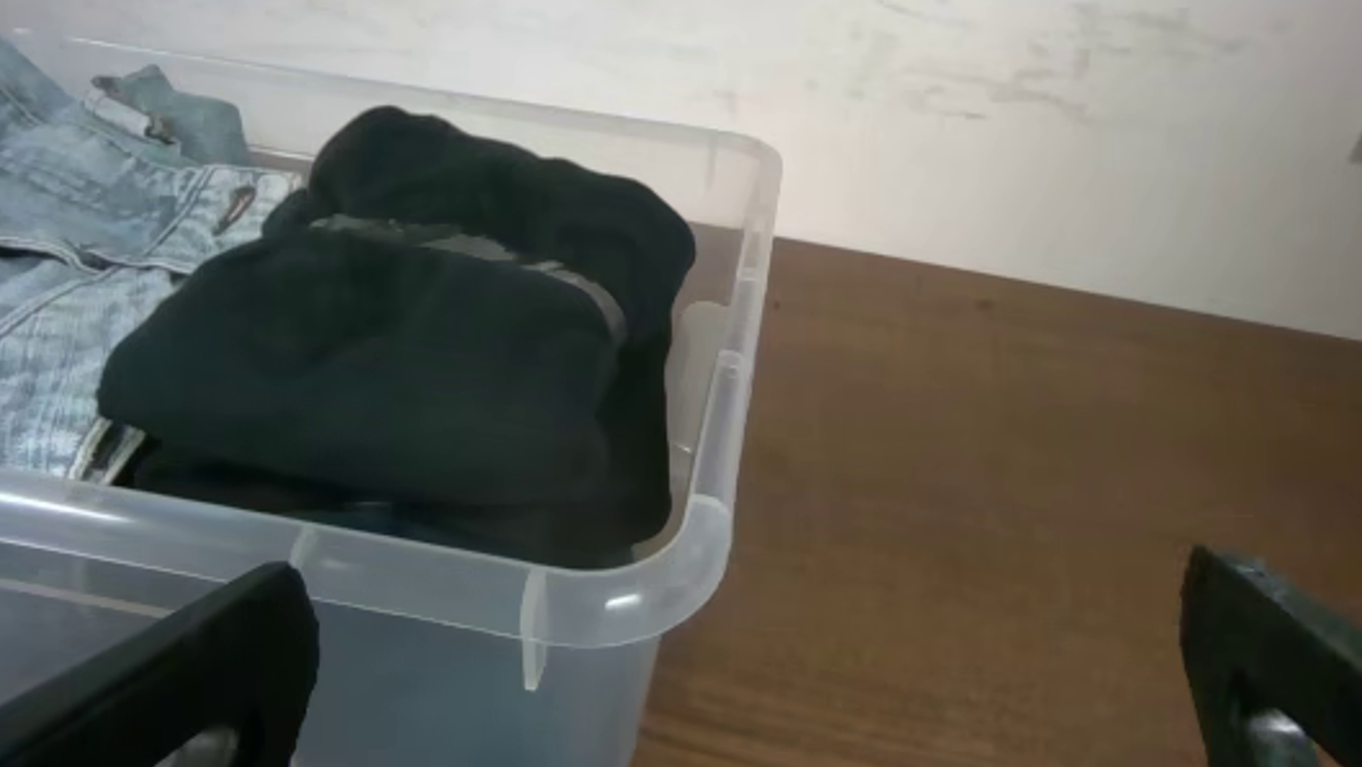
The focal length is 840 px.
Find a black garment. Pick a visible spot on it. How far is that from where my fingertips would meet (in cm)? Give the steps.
Where the fingertips would meet: pixel (709, 610), depth ≈ 9.5 cm
Black garment: pixel (390, 387), depth ≈ 18.8 cm
Forward = object depth − fingertip depth = 18.8 − 9.5 = 9.3 cm
Right of the fingertips ≈ -7.2 cm
Down from the fingertips ≈ -1.6 cm
Distance = √(forward² + right² + down²) = √(9.3² + (-7.2)² + (-1.6)²) = 11.9 cm
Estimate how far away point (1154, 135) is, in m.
0.567
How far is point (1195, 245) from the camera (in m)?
0.596
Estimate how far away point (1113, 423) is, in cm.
46.5
